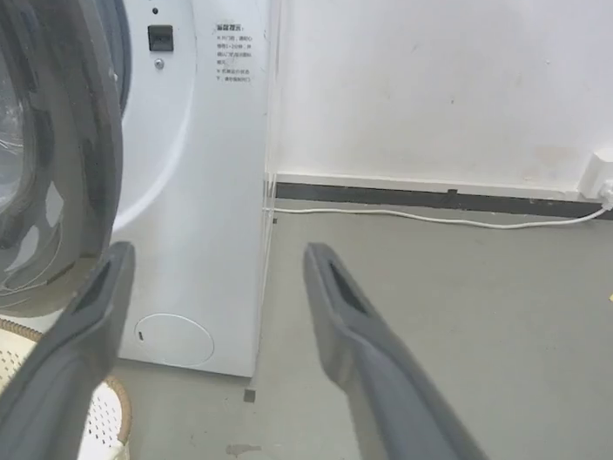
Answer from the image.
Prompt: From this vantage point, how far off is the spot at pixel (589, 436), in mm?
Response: 654

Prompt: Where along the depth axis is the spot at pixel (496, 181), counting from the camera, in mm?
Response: 1054

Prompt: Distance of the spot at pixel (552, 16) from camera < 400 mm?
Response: no

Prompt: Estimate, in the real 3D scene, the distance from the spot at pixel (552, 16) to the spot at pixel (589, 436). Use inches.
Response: 27.5

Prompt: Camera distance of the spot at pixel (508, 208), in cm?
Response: 108.2

